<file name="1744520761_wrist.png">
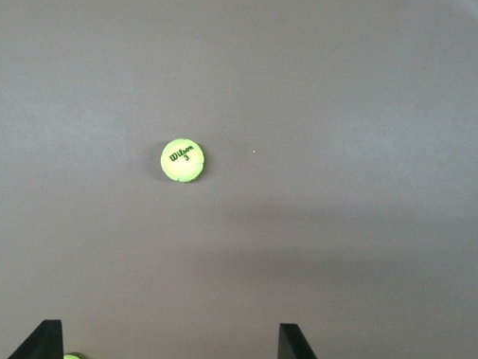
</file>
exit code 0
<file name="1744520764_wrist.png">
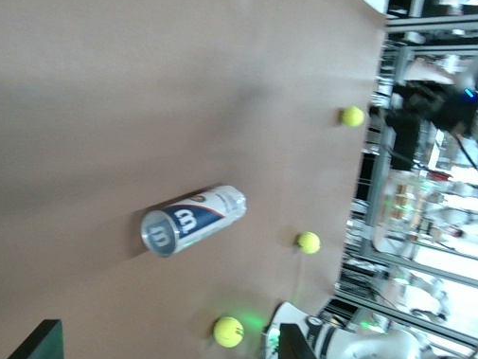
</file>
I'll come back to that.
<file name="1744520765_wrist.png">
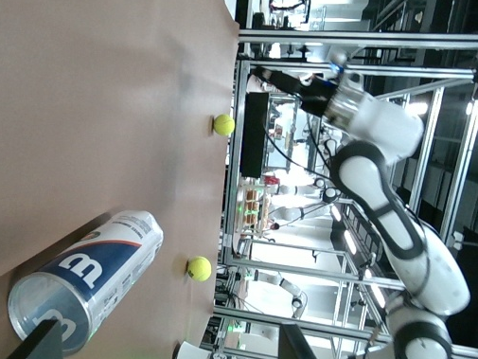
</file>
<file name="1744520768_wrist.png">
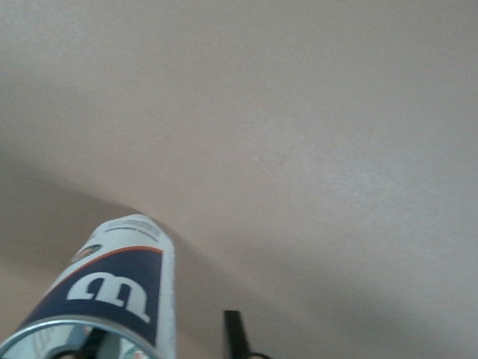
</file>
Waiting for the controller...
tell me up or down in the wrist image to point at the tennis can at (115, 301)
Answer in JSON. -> {"result": "up"}
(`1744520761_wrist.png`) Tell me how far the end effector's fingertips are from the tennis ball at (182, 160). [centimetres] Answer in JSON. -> {"result_cm": 42.4}
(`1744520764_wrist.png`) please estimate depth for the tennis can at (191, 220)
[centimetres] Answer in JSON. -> {"result_cm": 59.4}
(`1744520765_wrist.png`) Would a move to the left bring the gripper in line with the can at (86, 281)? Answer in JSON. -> {"result": true}
